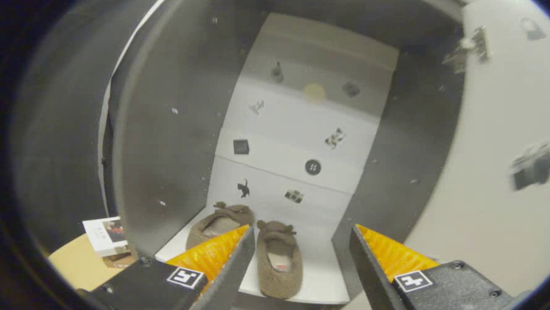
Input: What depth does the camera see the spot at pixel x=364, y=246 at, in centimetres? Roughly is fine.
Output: Roughly 10 centimetres from the viewpoint.
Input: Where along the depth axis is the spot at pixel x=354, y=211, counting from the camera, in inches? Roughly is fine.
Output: Approximately 15 inches.
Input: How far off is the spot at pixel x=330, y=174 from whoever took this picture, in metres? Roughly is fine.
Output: 0.42 metres, roughly.
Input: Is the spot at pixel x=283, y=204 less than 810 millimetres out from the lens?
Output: Yes.
